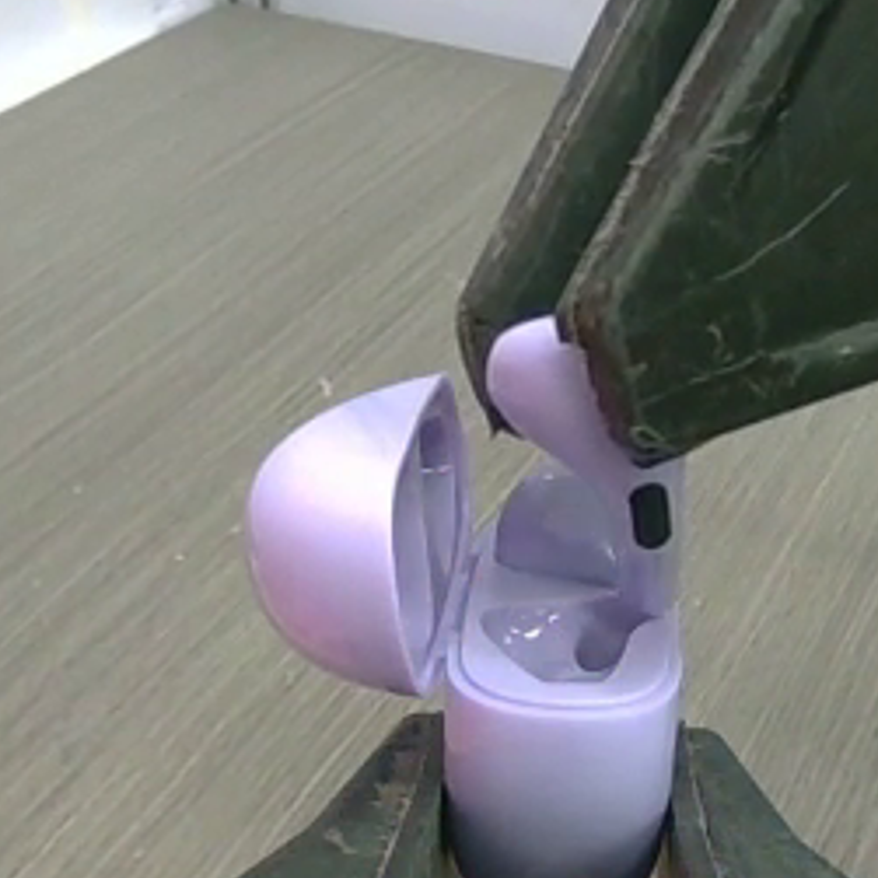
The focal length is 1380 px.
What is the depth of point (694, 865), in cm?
10.1
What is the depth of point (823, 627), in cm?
43.0
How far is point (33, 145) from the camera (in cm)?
69.8
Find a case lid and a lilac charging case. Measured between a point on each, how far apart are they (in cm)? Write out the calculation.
Case lid: pixel (362, 501), depth ≈ 11.1 cm
Lilac charging case: pixel (540, 620), depth ≈ 12.0 cm
Difference in the image plane ≈ 1.7 cm
Depth difference = 12.0 - 11.1 = 0.9 cm
Straight-line distance = √(difference in the image plane² + depth difference²) = √(1.7² + 0.9²) = 1.9 cm
